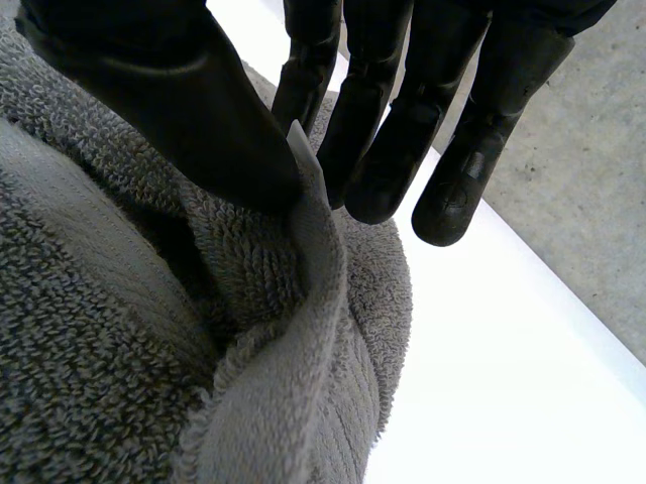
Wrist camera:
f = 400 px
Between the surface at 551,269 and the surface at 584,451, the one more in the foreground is the surface at 584,451.
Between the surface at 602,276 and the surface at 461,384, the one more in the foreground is the surface at 461,384.
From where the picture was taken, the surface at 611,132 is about 50.5 cm away.
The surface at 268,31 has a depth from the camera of 51.2 cm.
